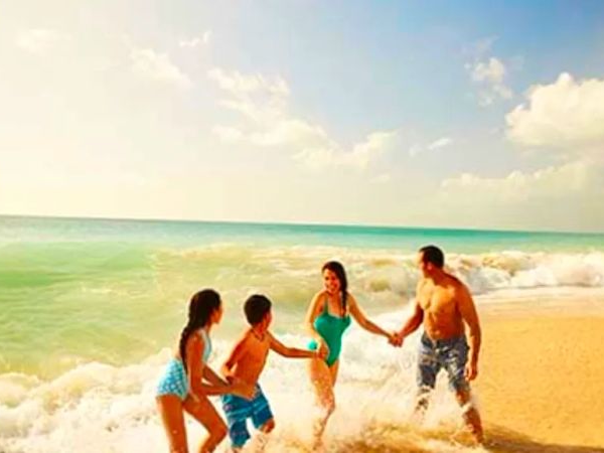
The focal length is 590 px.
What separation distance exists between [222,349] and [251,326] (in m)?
6.22

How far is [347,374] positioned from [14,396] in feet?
15.6

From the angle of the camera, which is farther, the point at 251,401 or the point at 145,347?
the point at 145,347

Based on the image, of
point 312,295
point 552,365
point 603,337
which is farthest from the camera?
point 312,295

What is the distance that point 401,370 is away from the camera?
31.4 feet

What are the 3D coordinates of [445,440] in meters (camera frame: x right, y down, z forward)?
(1.44, 2.16, 6.00)

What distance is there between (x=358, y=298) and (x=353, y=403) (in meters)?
13.0

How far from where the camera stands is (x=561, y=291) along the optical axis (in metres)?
22.3

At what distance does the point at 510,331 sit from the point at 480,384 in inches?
172

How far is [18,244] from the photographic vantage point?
37570mm

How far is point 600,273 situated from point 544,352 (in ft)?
57.3

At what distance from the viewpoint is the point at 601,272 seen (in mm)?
26031

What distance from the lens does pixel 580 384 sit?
870 cm

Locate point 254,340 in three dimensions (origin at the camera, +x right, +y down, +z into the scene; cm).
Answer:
(-40, 95, 494)

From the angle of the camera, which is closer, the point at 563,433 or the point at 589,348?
the point at 563,433

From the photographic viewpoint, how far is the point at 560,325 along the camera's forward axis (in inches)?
530

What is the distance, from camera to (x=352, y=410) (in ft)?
21.4

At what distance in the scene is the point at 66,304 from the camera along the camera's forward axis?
15951mm

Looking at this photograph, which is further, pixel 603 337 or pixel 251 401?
pixel 603 337

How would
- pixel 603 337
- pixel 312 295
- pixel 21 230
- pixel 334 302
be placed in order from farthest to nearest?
pixel 21 230, pixel 312 295, pixel 603 337, pixel 334 302

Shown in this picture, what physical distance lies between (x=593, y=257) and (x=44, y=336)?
25682mm

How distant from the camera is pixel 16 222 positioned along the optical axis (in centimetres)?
7613

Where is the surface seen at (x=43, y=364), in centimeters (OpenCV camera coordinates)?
(-427, 229, 973)
